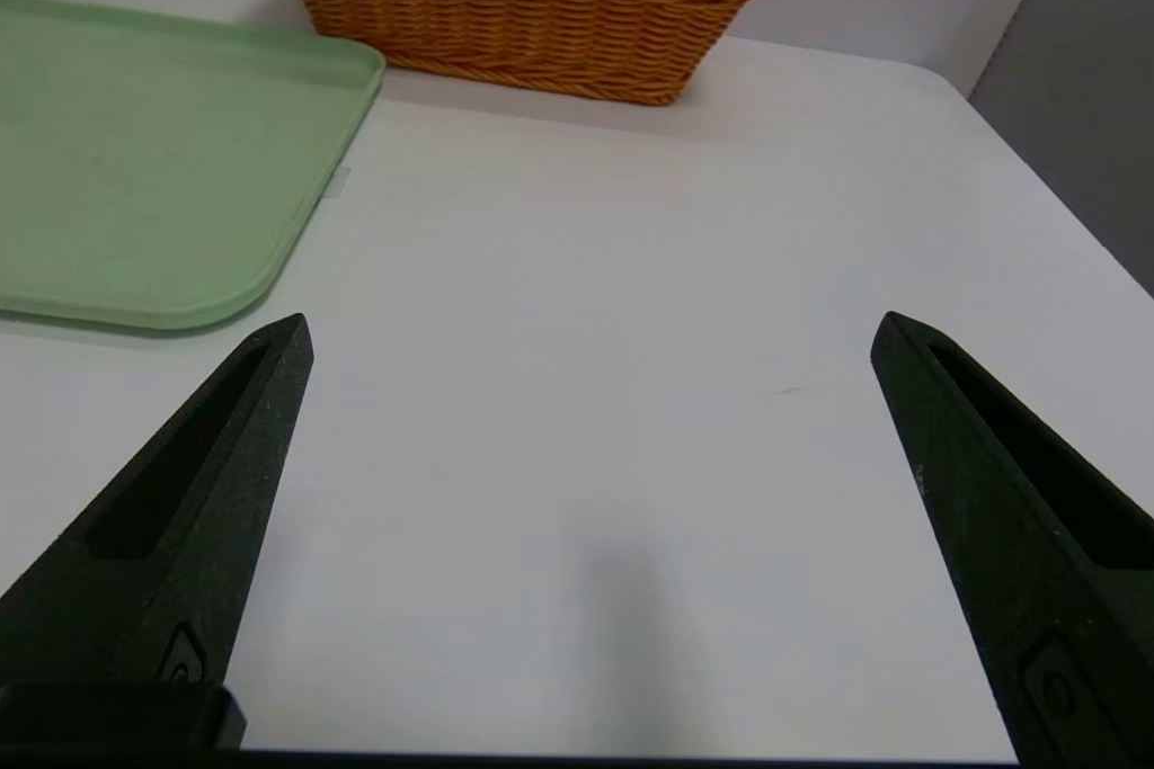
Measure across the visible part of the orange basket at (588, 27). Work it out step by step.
Real size ≈ 23.7 cm
Edges: (318, 31), (724, 31)
Size in the image = 724 - 318 = 406 px
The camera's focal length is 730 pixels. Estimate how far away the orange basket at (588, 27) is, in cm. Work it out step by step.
Depth = focal length × real size / size in the image = 730 × 23.7 / 406 = 42.6 cm
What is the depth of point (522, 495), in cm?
22.4
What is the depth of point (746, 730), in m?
0.179
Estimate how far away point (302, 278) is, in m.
0.289
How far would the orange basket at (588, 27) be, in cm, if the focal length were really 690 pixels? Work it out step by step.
Depth = focal length × real size / size in the image = 690 × 23.7 / 406 = 40.3 cm
